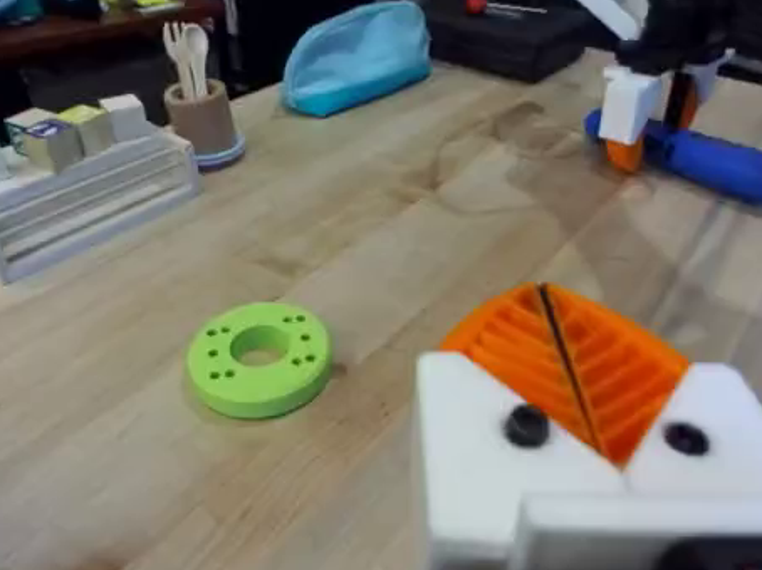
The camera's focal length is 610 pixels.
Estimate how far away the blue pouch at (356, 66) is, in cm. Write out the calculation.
Real size ~ 9.8 cm
Opposite edges: (338, 16), (369, 99)
Size in the image = sqrt((369 - 338)**2 + (99 - 16)**2) = 89 px
Distance from the camera = focal length * real size / size in the image = 610 * 9.8 / 89 = 67.2 cm
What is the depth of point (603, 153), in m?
0.650
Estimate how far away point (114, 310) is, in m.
0.437
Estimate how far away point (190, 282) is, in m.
0.464
